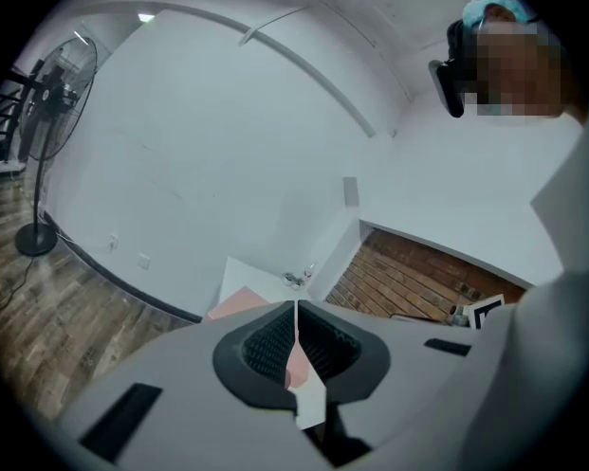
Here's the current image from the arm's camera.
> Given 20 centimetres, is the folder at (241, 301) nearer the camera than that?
No
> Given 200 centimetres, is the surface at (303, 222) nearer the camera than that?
Yes
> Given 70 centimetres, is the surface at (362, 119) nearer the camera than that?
No
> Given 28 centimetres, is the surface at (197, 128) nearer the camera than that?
No
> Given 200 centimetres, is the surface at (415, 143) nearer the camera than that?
Yes
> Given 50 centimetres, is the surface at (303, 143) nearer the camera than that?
No
